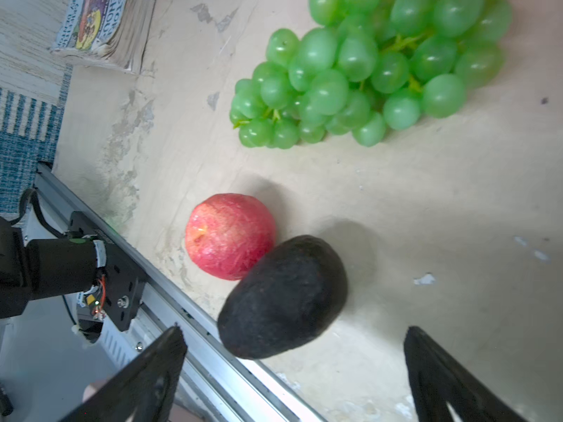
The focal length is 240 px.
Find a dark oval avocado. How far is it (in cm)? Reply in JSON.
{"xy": [285, 302], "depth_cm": 11.9}
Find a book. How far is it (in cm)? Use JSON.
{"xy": [102, 37], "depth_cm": 28.6}
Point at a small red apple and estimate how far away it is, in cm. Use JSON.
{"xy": [231, 229], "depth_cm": 14.6}
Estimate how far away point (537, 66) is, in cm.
11.7
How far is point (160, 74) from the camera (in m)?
0.276
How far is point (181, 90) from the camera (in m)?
0.255
